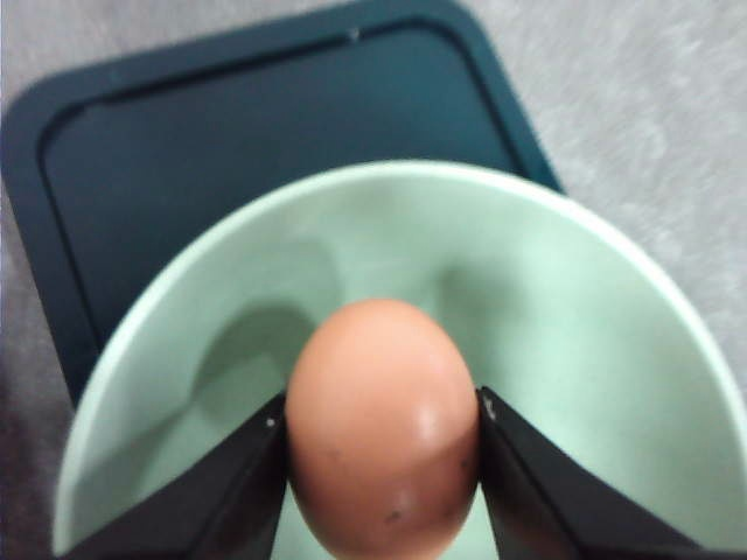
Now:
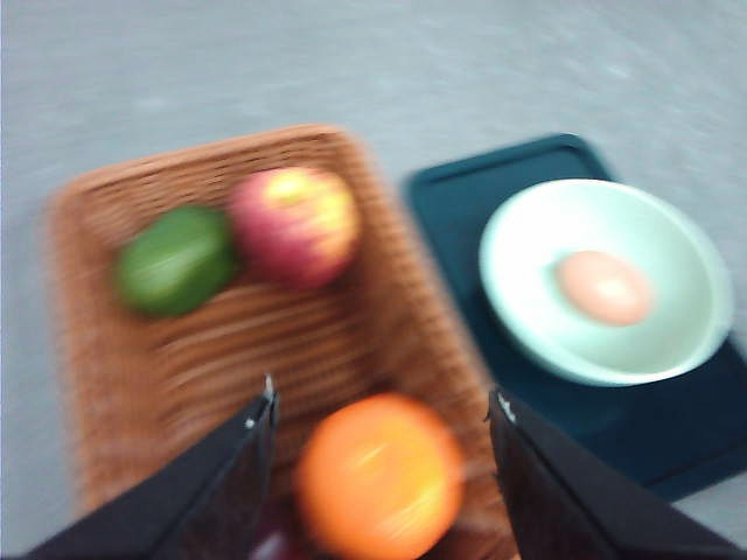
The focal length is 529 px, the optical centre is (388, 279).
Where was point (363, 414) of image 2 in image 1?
out of view
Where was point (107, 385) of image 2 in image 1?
out of view
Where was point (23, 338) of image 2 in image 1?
out of view
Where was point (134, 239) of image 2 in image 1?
out of view
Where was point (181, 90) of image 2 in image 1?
out of view
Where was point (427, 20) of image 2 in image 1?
out of view
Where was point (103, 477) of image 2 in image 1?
out of view
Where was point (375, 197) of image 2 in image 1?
out of view
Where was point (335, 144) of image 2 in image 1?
out of view
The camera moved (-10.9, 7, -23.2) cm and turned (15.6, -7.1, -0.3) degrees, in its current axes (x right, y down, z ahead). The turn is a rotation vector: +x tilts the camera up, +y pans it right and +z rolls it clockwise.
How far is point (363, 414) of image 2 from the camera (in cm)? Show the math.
In image 1: out of view, so can't triangulate
Depth ≈ 26.0 cm
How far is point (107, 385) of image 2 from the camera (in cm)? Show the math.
In image 1: out of view, so can't triangulate
Depth ≈ 28.2 cm
